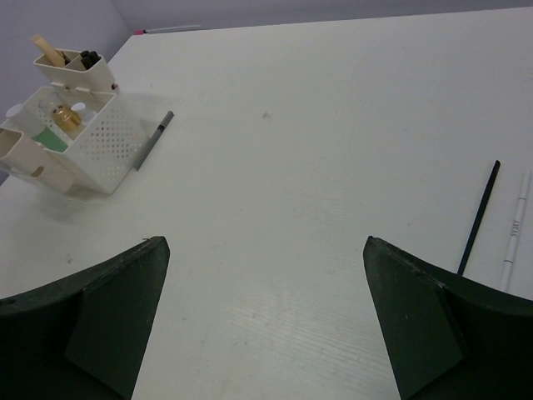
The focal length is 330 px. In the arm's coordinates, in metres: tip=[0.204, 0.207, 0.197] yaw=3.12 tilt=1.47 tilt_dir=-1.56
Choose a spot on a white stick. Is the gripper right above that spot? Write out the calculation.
White stick: pixel (526, 179)
Spot straight below the gripper: (325, 339)
Offset right in the image: about 0.224 m
Offset up in the image: about 0.143 m
Image right, in the arm's axes = (cos(yaw), sin(yaw)) = (cos(3.12), sin(3.12)) = (-1.000, 0.022)
Image up, in the arm's axes = (-sin(yaw), cos(yaw)) = (-0.022, -1.000)
Move = offset right * image right + offset up * image up = 0.224 * (-1.000, 0.022) + 0.143 * (-0.022, -1.000) = (-0.227, -0.138) m
Target = tip + move = (0.204, 0.207) + (-0.227, -0.138) = (-0.023, 0.069) m
Length of the move = sqrt((-0.227)^2 + (-0.138)^2) = 0.266 m
Lined up (within 0.02 m)? 0.266 >= 0.02, so no
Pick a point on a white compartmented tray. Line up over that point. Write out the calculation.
White compartmented tray: pixel (102, 154)
Spot straight below the gripper: (325, 339)
Offset right in the image: about -0.291 m
Offset up in the image: about 0.259 m
Image right, in the arm's axes = (cos(yaw), sin(yaw)) = (cos(3.12), sin(3.12)) = (-1.000, 0.022)
Image up, in the arm's axes = (-sin(yaw), cos(yaw)) = (-0.022, -1.000)
Move = offset right * image right + offset up * image up = -0.291 * (-1.000, 0.022) + 0.259 * (-0.022, -1.000) = (0.285, -0.265) m
Target = tip + move = (0.204, 0.207) + (0.285, -0.265) = (0.489, -0.058) m
Length of the move = sqrt(0.285^2 + (-0.265)^2) = 0.389 m
Already lined up (within 0.02 m)? 0.389 >= 0.02, so no
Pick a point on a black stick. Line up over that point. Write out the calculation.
Black stick: pixel (487, 192)
Spot straight below the gripper: (325, 339)
Offset right in the image: about 0.184 m
Offset up in the image: about 0.134 m
Image right, in the arm's axes = (cos(yaw), sin(yaw)) = (cos(3.12), sin(3.12)) = (-1.000, 0.022)
Image up, in the arm's axes = (-sin(yaw), cos(yaw)) = (-0.022, -1.000)
Move = offset right * image right + offset up * image up = 0.184 * (-1.000, 0.022) + 0.134 * (-0.022, -1.000) = (-0.187, -0.130) m
Target = tip + move = (0.204, 0.207) + (-0.187, -0.130) = (0.017, 0.077) m
Length of the move = sqrt((-0.187)^2 + (-0.130)^2) = 0.228 m
Already lined up (within 0.02 m)? 0.228 >= 0.02, so no
